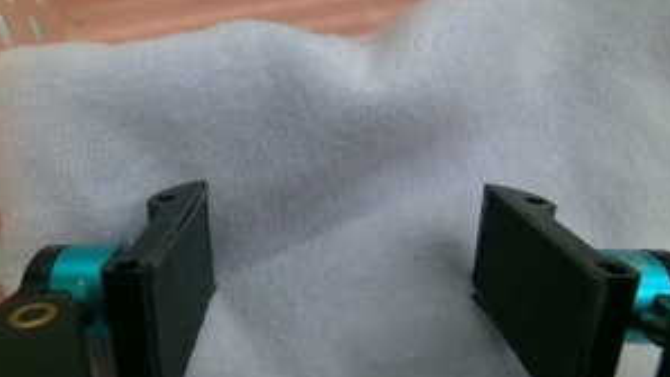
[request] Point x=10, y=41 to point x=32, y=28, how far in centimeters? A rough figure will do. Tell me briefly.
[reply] Roughly 3 cm.
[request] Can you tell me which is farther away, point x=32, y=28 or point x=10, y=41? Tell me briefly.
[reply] Point x=32, y=28, by depth.
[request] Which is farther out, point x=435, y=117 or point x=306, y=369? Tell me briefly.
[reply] Point x=435, y=117 is farther.
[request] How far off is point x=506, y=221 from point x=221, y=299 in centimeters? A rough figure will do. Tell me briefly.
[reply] About 6 cm.
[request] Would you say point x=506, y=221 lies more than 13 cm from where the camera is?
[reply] No
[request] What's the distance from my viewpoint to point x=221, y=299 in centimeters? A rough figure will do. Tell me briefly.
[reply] Maybe 11 cm.
